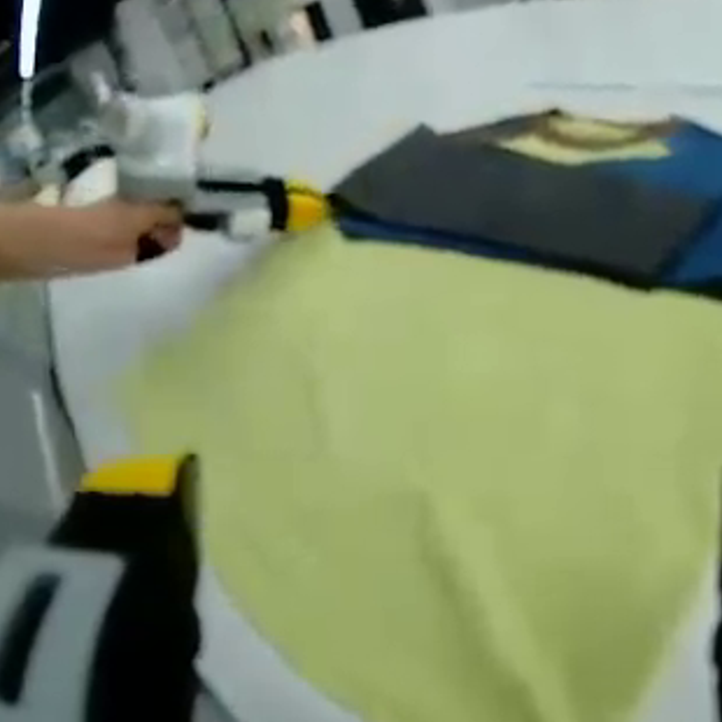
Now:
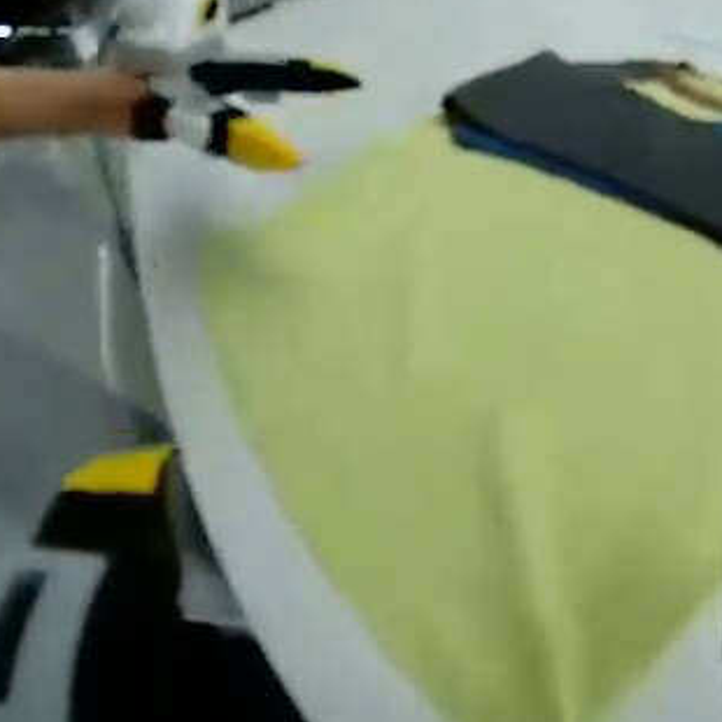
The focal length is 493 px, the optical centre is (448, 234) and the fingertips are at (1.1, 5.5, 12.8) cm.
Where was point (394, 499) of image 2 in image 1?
[346, 589]
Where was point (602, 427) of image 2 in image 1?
[527, 486]
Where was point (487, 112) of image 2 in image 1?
[367, 201]
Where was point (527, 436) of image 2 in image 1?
[459, 508]
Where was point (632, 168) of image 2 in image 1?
[512, 227]
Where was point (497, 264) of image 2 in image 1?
[398, 349]
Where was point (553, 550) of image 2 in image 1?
[512, 609]
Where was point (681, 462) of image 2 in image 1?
[610, 503]
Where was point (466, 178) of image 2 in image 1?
[357, 269]
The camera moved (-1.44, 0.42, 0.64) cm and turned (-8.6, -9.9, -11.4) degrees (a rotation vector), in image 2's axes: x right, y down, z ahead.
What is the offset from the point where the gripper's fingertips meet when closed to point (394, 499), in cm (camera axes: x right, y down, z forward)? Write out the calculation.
Same point in image 1: (346, 589)
Lens distortion: too large to triangulate
Depth ≈ 16.8 cm
Right of the camera ≈ -2.1 cm
Down from the camera ≈ 10.1 cm
From the fingertips = (right, down, depth) − fingertips = (-2.1, 10.1, 16.8) − (1.1, 5.5, 12.8) = (-3.2, 4.6, 4.0) cm
Would closing now pinch that exact spot? no
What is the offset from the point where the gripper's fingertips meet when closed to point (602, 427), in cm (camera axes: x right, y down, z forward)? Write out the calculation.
Same point in image 1: (527, 486)
Lens distortion: too large to triangulate
Depth ≈ 16.7 cm
Right of the camera ≈ 5.7 cm
Down from the camera ≈ 7.2 cm
From the fingertips = (right, down, depth) − fingertips = (5.7, 7.2, 16.7) − (1.1, 5.5, 12.8) = (4.6, 1.7, 3.9) cm
Would closing now pinch that exact spot? no
